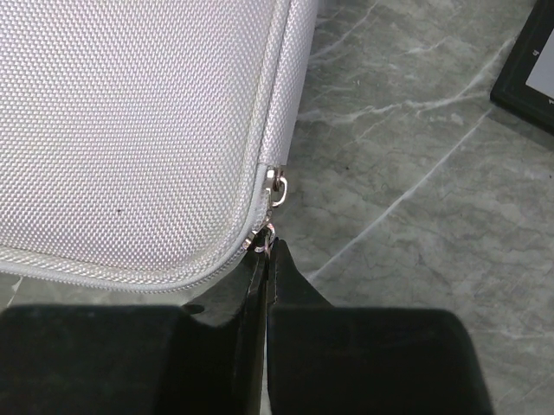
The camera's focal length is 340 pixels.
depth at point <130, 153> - 15 centimeters
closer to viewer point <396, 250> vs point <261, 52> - point <261, 52>
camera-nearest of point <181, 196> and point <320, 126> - point <181, 196>
